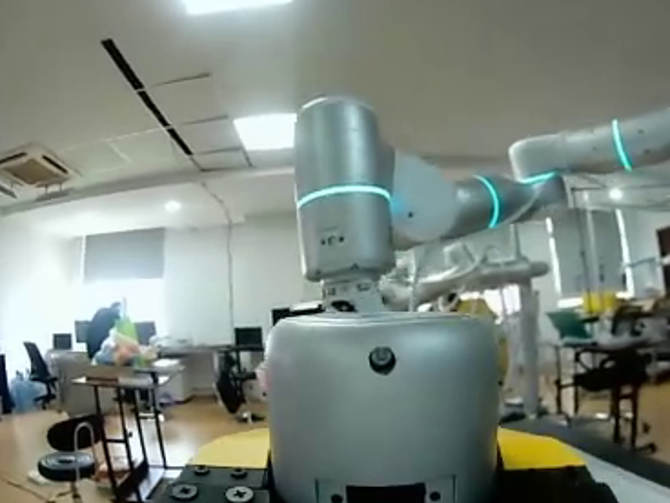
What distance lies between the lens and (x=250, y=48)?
214.8 cm

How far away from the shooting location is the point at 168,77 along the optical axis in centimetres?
229.8

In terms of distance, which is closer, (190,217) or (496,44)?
(496,44)

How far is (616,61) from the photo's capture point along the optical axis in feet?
6.53

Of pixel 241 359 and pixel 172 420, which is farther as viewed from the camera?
pixel 241 359

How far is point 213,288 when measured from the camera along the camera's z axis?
4.86m

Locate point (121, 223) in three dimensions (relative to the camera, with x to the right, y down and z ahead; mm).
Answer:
(-2968, -405, 4732)

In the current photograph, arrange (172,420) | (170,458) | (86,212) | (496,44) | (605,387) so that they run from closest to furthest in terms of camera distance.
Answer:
1. (605,387)
2. (496,44)
3. (170,458)
4. (172,420)
5. (86,212)

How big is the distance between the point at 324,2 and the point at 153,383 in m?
2.19

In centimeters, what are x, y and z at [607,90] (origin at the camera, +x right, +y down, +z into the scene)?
(217.2, -138.0, 238.8)

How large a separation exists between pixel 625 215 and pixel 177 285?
6096 mm

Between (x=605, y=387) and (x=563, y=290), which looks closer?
(x=605, y=387)

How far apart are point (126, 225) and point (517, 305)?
4925 mm

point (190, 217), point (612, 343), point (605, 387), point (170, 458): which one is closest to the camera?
point (612, 343)

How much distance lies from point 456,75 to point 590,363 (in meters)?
2.51

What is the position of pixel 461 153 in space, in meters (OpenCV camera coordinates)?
(1.310, -1.043, 3.826)

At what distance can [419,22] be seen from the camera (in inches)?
77.25

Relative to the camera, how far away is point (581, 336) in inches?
76.57

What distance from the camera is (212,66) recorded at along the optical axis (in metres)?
2.27

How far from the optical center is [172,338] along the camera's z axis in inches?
184.83

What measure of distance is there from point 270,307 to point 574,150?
4.54m

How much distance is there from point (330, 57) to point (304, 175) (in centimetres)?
225.6

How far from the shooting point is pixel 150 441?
2.70 m
